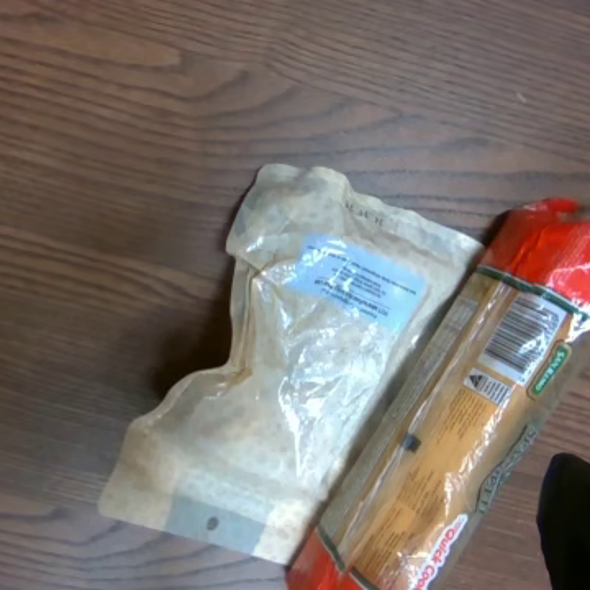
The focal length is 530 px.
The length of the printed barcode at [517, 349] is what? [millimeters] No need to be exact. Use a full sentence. End to end, the printed barcode at [517, 349] spans about 42 millimetres.
